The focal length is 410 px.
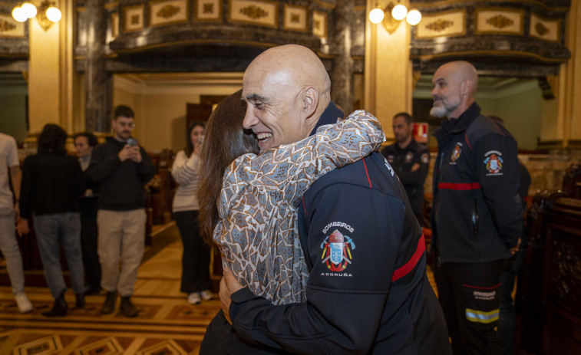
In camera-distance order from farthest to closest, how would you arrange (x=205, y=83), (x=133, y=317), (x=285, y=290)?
(x=205, y=83) > (x=133, y=317) > (x=285, y=290)

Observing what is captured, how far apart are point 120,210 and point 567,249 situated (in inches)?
127

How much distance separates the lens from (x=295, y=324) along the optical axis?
34.4 inches

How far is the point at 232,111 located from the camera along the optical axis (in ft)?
4.22

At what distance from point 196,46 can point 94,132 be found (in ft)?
8.29

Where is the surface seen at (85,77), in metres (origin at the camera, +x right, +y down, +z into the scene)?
(-3.76, -1.84, 7.53)

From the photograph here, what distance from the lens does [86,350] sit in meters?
2.95

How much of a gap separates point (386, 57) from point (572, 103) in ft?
11.9

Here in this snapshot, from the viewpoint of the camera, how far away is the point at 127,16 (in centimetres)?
720

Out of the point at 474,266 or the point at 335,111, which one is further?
the point at 474,266

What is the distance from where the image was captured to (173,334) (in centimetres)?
326

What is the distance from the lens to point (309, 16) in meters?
7.10

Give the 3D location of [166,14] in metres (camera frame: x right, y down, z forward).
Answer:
(-2.09, -2.75, 6.89)

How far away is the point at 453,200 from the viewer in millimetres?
2178

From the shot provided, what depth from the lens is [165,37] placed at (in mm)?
6648

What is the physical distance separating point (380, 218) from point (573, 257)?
2087 millimetres

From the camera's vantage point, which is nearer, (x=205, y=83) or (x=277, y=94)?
(x=277, y=94)

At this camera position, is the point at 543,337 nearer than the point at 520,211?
No

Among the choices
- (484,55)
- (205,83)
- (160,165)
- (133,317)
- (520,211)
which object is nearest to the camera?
(520,211)

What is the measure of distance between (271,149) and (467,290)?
60.9 inches

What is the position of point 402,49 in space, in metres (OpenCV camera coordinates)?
(1.94, -2.22, 7.11)

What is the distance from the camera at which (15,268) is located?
3588 millimetres

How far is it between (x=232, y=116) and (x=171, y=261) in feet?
15.2
